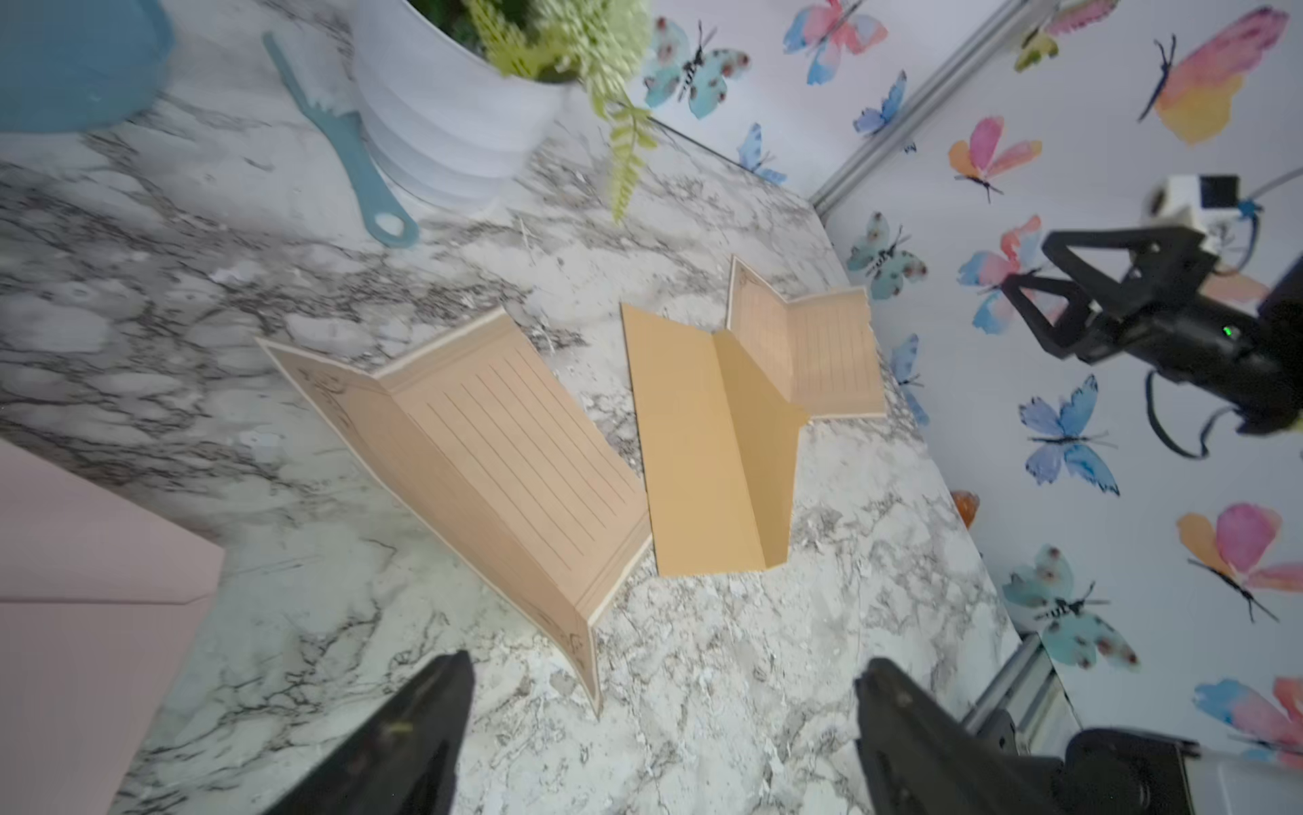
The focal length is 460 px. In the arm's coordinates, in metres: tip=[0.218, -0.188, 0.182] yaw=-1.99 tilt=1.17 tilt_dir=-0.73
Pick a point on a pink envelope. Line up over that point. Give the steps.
Pink envelope: at (129, 601)
Spot straight below the gripper: (439, 714)
Offset right in the picture ≈ -0.121 m
Offset up in the picture ≈ 0.030 m
Picture right, in the arm's axes = (cos(yaw), sin(yaw)) = (cos(-1.99), sin(-1.99)) = (-0.407, -0.913)
Picture up, in the arm's axes = (-sin(yaw), cos(yaw)) = (0.913, -0.407)
Move = offset right · picture right + offset up · picture up = -0.121 · (-0.407, -0.913) + 0.030 · (0.913, -0.407) = (0.077, 0.098) m
New position = tip + move = (0.218, -0.188) + (0.077, 0.098) = (0.295, -0.090) m
Length of the move = √(0.077² + 0.098²) = 0.125 m
Lined up to begin with (within 0.02 m)? 0.125 ≥ 0.02, so no
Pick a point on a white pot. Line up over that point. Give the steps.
White pot: at (455, 123)
Spot straight below the gripper: (439, 714)
Offset right in the picture ≈ -0.084 m (measured in the arm's xy plane; from this camera angle, the point appears right of the landing spot)
Offset up in the picture ≈ 0.266 m
Picture right, in the arm's axes = (cos(yaw), sin(yaw)) = (cos(-1.99), sin(-1.99)) = (-0.407, -0.913)
Picture up, in the arm's axes = (-sin(yaw), cos(yaw)) = (0.913, -0.407)
Move = offset right · picture right + offset up · picture up = -0.084 · (-0.407, -0.913) + 0.266 · (0.913, -0.407) = (0.277, -0.032) m
New position = tip + move = (0.218, -0.188) + (0.277, -0.032) = (0.495, -0.220) m
Length of the move = √(0.277² + (-0.032)²) = 0.279 m
Lined up to begin with (within 0.02 m)? 0.279 ≥ 0.02, so no
